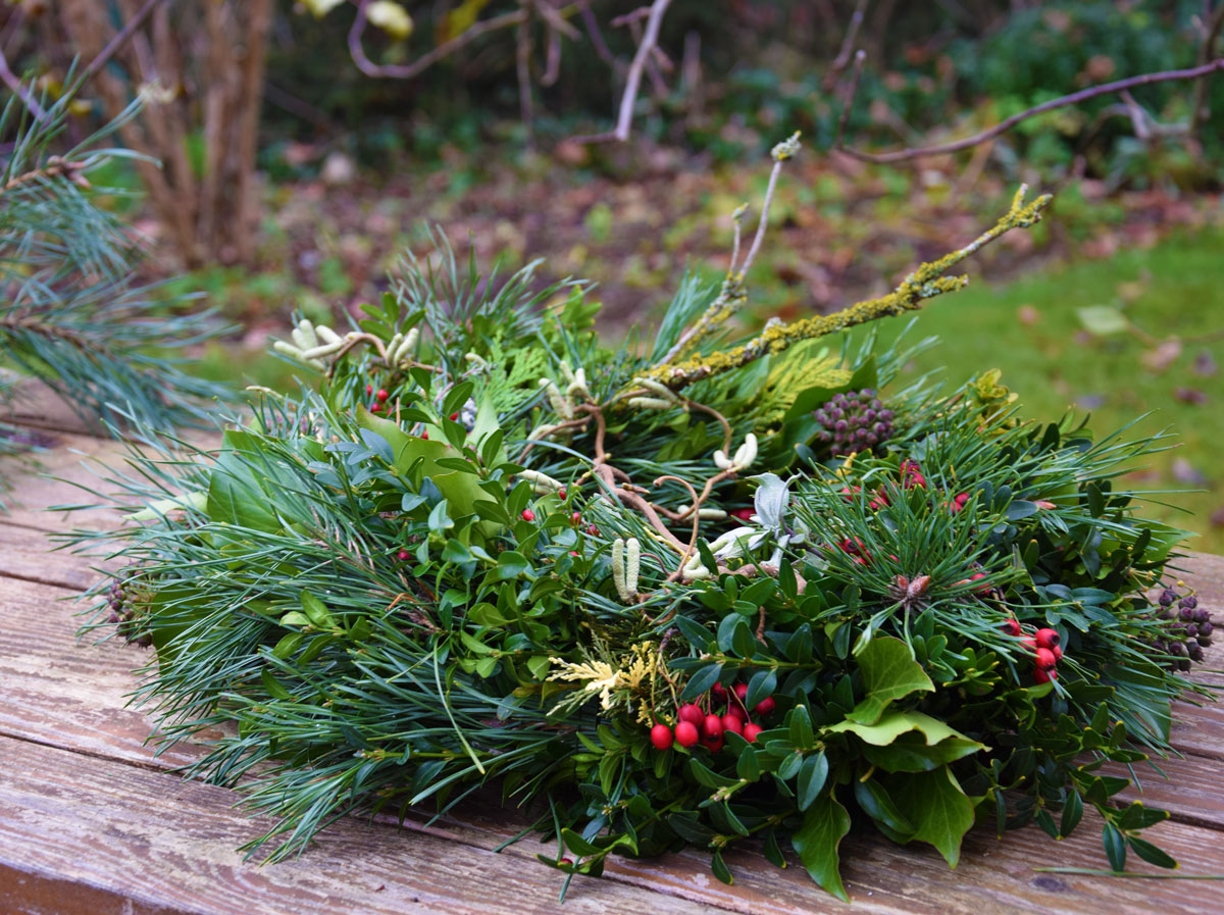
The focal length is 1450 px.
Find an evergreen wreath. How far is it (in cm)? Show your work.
Position in the image: (659, 583)
Endpoints: (85, 541), (1207, 618)
Span in pixels = √((1207 - 85)² + (618 - 541)²) = 1125 px
Physical span ≈ 40.0 cm
Distance = focal length · physical span / span in pixels = 1450 · 40.0 / 1125 = 51.6 cm
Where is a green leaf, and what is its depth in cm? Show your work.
Position in the image: (822, 843)
Endpoints: (821, 797), (825, 890)
Span in pixels = √((825 - 821)² + (890 - 797)²) = 93 px
Physical span ≈ 3.1 cm
Distance = focal length · physical span / span in pixels = 1450 · 3.1 / 93 = 48.3 cm
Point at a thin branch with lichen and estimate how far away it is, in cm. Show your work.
Position in the image: (856, 313)
Endpoints: (654, 379), (1051, 200)
Span in pixels = √((1051 - 654)² + (379 - 200)²) = 435 px
Physical span ≈ 17.6 cm
Distance = focal length · physical span / span in pixels = 1450 · 17.6 / 435 = 58.7 cm
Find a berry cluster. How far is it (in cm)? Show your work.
Position in the image: (714, 722)
Endpoints: (650, 741), (773, 701)
Span in pixels = √((773 - 650)² + (741 - 701)²) = 129 px
Physical span ≈ 4.3 cm
Distance = focal length · physical span / span in pixels = 1450 · 4.3 / 129 = 48.3 cm
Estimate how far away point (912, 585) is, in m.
0.492
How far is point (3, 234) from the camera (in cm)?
77.2
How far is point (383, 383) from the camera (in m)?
0.631
